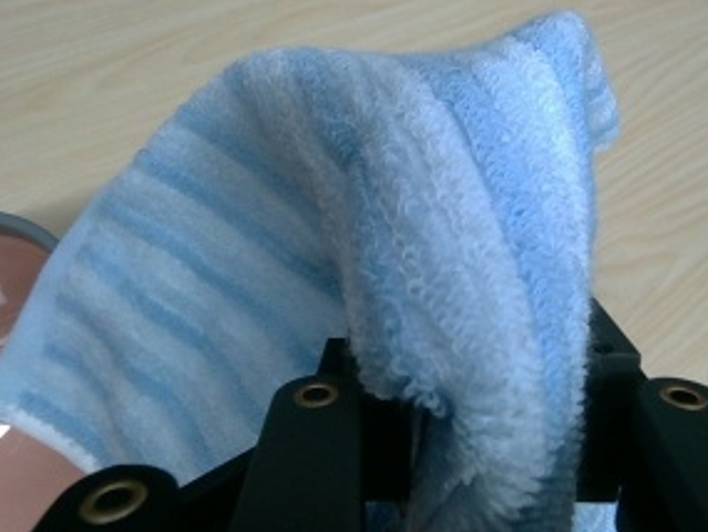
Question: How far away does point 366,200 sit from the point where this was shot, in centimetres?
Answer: 7.9 cm

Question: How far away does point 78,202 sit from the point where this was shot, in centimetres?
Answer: 30.5 cm

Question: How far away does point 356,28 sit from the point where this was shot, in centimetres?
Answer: 37.0 cm

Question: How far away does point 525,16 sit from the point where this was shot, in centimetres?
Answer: 39.6 cm

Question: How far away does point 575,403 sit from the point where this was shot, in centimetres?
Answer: 7.0 cm

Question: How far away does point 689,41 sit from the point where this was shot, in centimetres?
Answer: 41.2 cm

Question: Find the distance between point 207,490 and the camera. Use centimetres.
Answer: 6.7 cm

